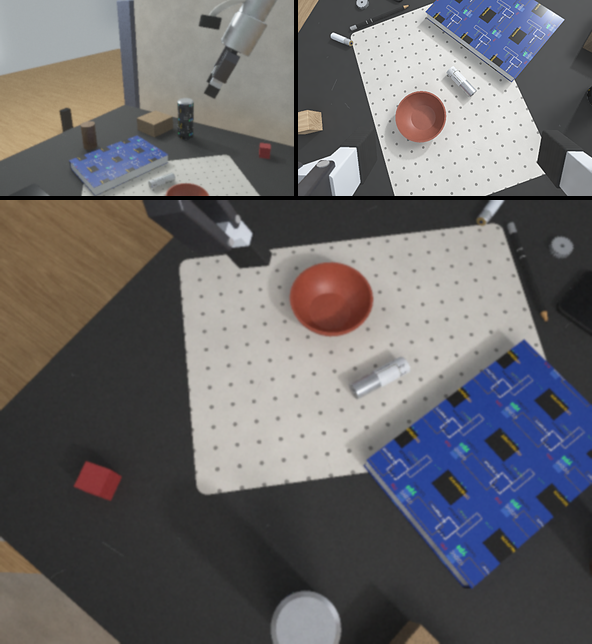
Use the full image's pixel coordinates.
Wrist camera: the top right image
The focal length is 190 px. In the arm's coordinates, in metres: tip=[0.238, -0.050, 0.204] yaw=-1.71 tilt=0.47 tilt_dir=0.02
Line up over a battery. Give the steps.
Battery: at (461, 81)
Going straight down, the gripper lands at: (457, 138)
Gap right in the image: about 0.008 m
Gap up in the image: about 0.111 m
Image right, in the arm's axes = (cos(yaw), sin(yaw)) = (cos(-1.71), sin(-1.71)) = (-0.139, -0.990)
Image up, in the arm's axes = (-sin(yaw), cos(yaw)) = (0.990, -0.139)
Move = gap right * image right + gap up * image up = 0.008 * (-0.139, -0.990) + 0.111 * (0.990, -0.139) = (0.109, -0.023) m
Target = tip + move = (0.238, -0.050) + (0.109, -0.023) = (0.347, -0.073) m
Length of the move = sqrt(0.109^2 + (-0.023)^2) = 0.111 m
Lined up before moving (within 0.02 m)? 0.111 >= 0.02, so no
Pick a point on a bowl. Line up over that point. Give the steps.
Bowl: at (420, 116)
Going straight down, the gripper lands at: (457, 138)
Gap right in the image: about -0.076 m
Gap up in the image: about 0.043 m
Image right, in the arm's axes = (cos(yaw), sin(yaw)) = (cos(-1.71), sin(-1.71)) = (-0.139, -0.990)
Image up, in the arm's axes = (-sin(yaw), cos(yaw)) = (0.990, -0.139)
Move = gap right * image right + gap up * image up = -0.076 * (-0.139, -0.990) + 0.043 * (0.990, -0.139) = (0.053, 0.069) m
Target = tip + move = (0.238, -0.050) + (0.053, 0.069) = (0.291, 0.019) m
Length of the move = sqrt(0.053^2 + 0.069^2) = 0.087 m
Lined up before moving (within 0.02 m)? 0.087 >= 0.02, so no
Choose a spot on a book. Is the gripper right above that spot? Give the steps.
Book: at (497, 30)
Going straight down, the gripper lands at: (457, 138)
Gap right in the image: about 0.080 m
Gap up in the image: about 0.219 m
Image right, in the arm's axes = (cos(yaw), sin(yaw)) = (cos(-1.71), sin(-1.71)) = (-0.139, -0.990)
Image up, in the arm's axes = (-sin(yaw), cos(yaw)) = (0.990, -0.139)
Move = gap right * image right + gap up * image up = 0.080 * (-0.139, -0.990) + 0.219 * (0.990, -0.139) = (0.206, -0.110) m
Target = tip + move = (0.238, -0.050) + (0.206, -0.110) = (0.444, -0.160) m
Length of the move = sqrt(0.206^2 + (-0.110)^2) = 0.234 m
Lined up (within 0.02 m)? 0.234 >= 0.02, so no
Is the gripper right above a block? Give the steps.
Block: at (305, 122)
Going straight down, the gripper lands at: (457, 138)
Gap right in the image: about -0.296 m
Gap up in the image: about 0.027 m
Image right, in the arm's axes = (cos(yaw), sin(yaw)) = (cos(-1.71), sin(-1.71)) = (-0.139, -0.990)
Image up, in the arm's axes = (-sin(yaw), cos(yaw)) = (0.990, -0.139)
Move = gap right * image right + gap up * image up = -0.296 * (-0.139, -0.990) + 0.027 * (0.990, -0.139) = (0.068, 0.289) m
Target = tip + move = (0.238, -0.050) + (0.068, 0.289) = (0.306, 0.239) m
Length of the move = sqrt(0.068^2 + 0.289^2) = 0.297 m
Lined up (within 0.02 m)? 0.297 >= 0.02, so no
